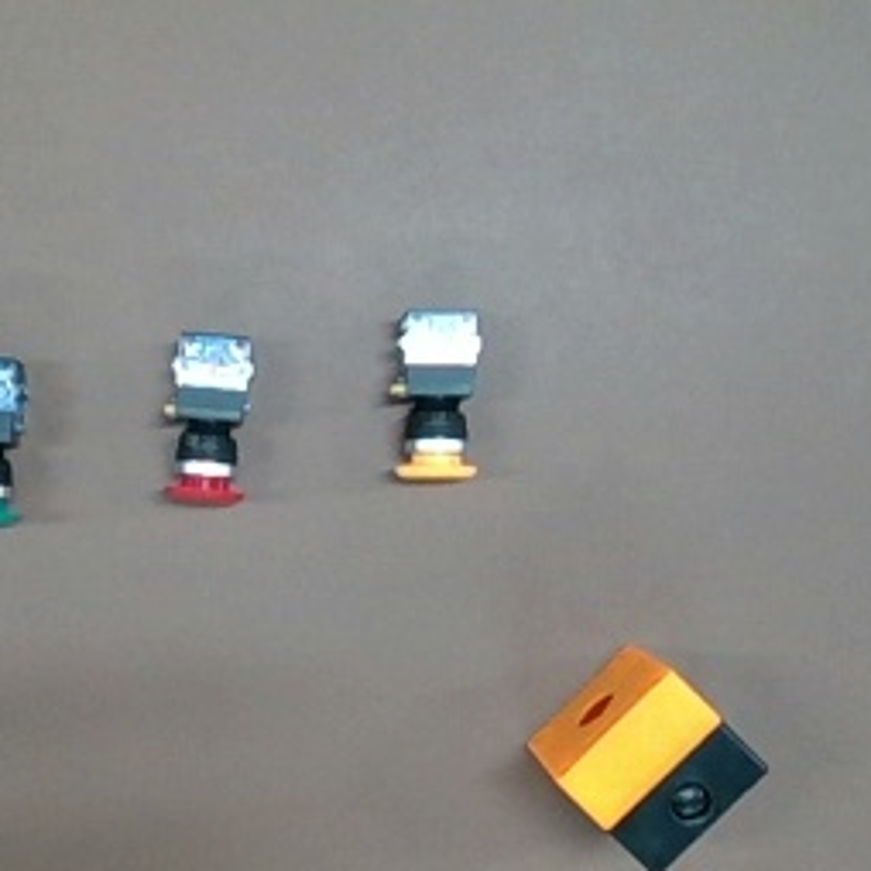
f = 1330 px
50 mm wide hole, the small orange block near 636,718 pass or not no
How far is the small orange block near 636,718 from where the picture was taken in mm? 585 mm
